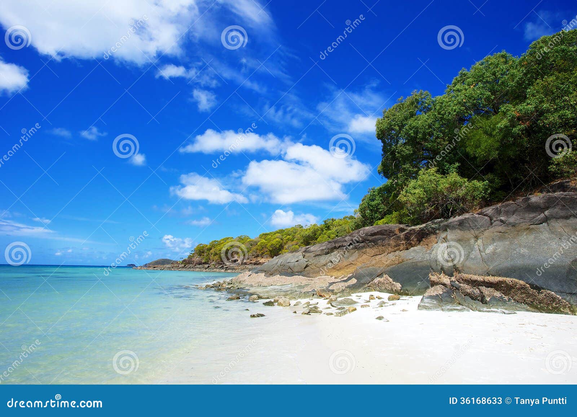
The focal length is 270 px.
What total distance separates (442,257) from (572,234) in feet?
17.0

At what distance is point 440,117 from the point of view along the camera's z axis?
21250mm

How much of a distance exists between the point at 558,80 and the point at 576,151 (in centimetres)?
417

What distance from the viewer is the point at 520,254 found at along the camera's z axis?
11992 mm

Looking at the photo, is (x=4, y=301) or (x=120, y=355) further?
(x=4, y=301)

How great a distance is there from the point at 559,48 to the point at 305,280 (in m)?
23.5

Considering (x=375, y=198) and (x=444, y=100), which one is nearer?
(x=444, y=100)

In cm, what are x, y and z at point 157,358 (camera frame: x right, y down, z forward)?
(-353, 402, 732)

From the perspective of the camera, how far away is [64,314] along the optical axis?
1362 cm

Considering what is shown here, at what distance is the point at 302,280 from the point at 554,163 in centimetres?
1864

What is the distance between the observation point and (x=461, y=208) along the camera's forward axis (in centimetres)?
1898

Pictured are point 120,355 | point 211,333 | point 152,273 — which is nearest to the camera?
point 120,355

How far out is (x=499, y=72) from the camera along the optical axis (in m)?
20.0

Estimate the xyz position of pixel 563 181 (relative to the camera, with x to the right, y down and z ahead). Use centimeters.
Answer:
(1470, -145, 1458)

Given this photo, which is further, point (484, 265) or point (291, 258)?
point (291, 258)

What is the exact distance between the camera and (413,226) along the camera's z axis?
67.0 feet

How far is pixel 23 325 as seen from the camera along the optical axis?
1111 cm

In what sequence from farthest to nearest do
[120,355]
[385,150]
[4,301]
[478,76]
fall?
[385,150]
[478,76]
[4,301]
[120,355]

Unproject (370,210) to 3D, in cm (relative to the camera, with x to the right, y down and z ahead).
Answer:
(923, 24, 3080)

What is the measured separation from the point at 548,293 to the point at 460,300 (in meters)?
2.91

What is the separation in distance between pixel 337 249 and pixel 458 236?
1095 centimetres

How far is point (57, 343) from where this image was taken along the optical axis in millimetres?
8906

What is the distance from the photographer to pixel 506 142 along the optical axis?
17797 mm
